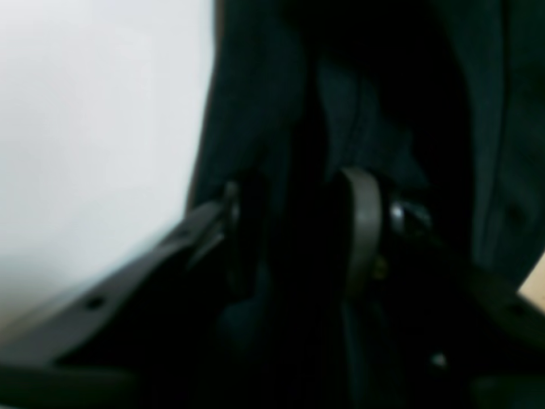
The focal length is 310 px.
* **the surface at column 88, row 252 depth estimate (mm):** 97
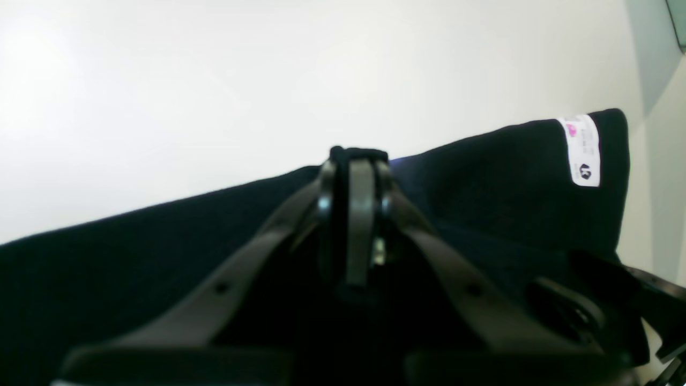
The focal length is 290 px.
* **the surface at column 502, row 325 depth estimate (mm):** 56
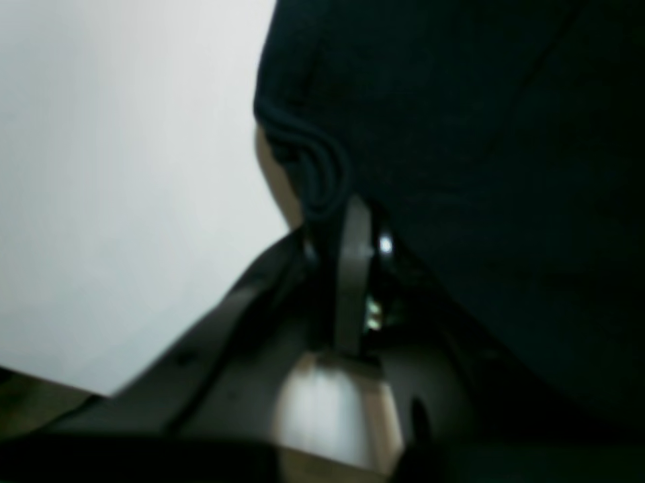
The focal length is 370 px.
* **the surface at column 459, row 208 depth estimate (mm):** 145
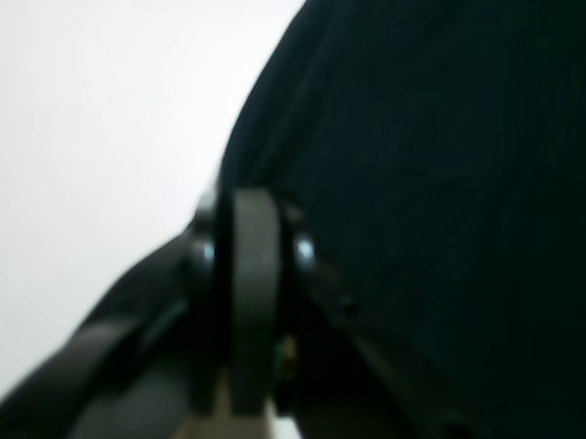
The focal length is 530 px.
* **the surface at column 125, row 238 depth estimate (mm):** 173
